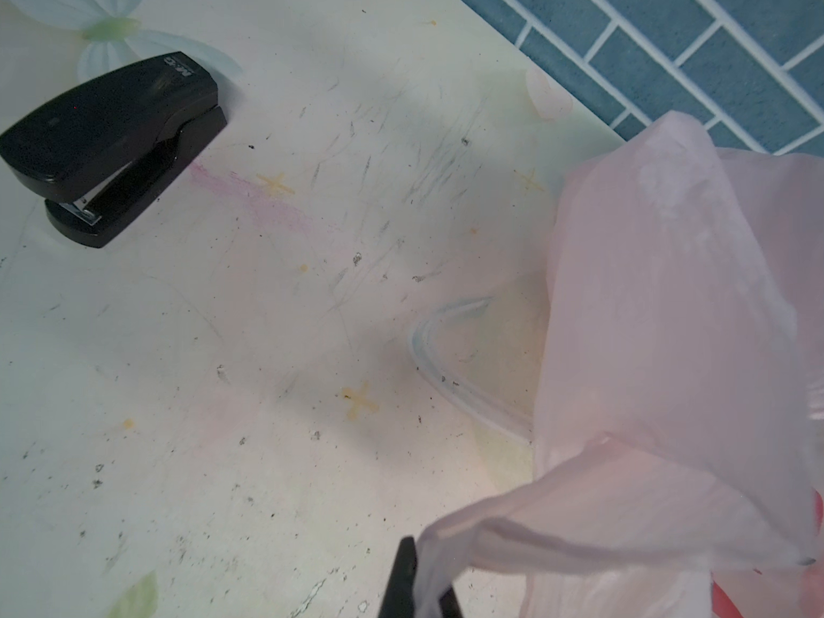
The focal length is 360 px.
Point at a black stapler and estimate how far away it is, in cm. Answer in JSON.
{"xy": [103, 147], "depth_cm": 16.0}
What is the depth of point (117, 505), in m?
0.17
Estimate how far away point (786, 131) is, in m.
0.32
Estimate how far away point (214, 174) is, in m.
0.22
